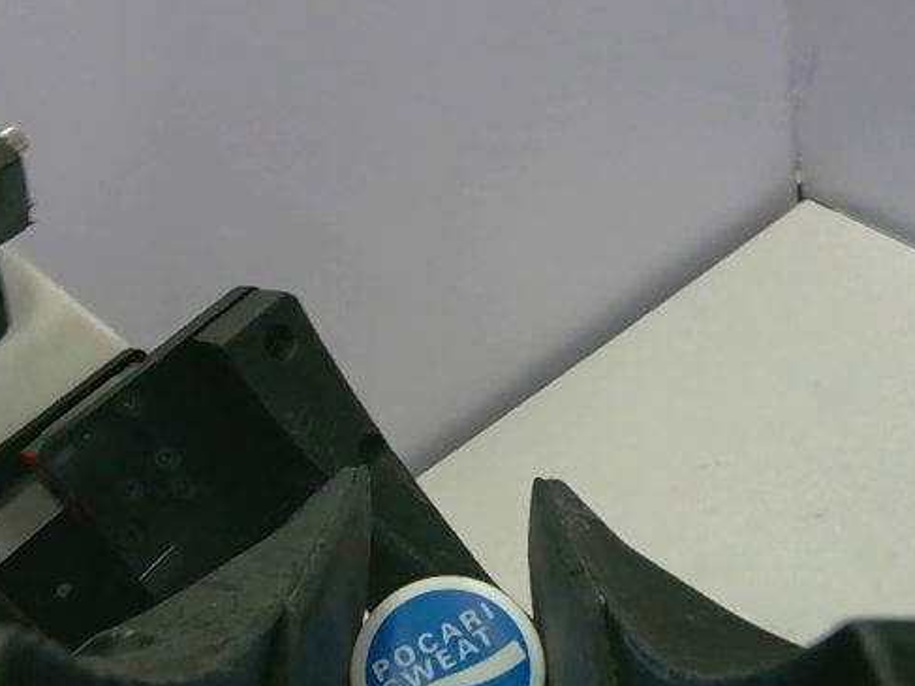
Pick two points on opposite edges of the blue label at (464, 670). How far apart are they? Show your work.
True span ≈ 2.4 cm
Opposite edges: (367, 670), (530, 670)
Apparent span = 530 - 367 = 163 px
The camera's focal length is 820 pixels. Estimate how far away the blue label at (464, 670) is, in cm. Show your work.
Distance from the camera = focal length × true span / apparent span = 820 × 2.4 / 163 = 12.1 cm
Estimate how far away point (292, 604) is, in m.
0.087
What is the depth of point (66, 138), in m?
0.518
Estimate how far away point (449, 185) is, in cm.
67.6
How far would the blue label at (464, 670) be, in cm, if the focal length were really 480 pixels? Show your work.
Distance from the camera = focal length × true span / apparent span = 480 × 2.4 / 163 = 7.1 cm
